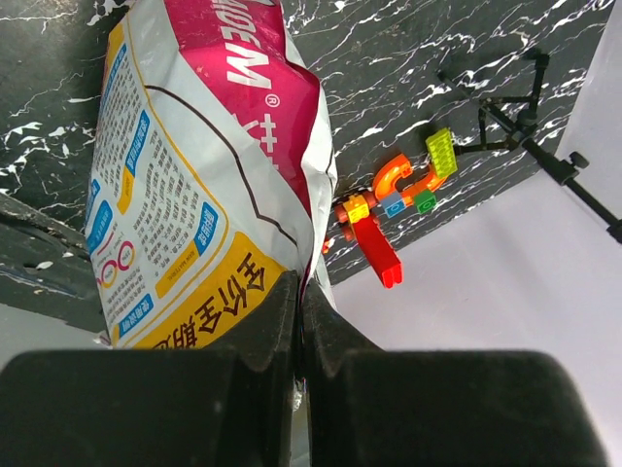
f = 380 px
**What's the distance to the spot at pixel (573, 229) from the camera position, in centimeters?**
75.6 cm

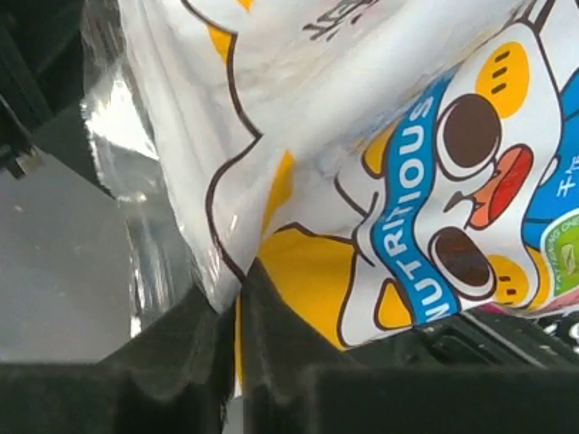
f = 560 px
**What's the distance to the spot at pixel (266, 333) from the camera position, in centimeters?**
9.3 cm

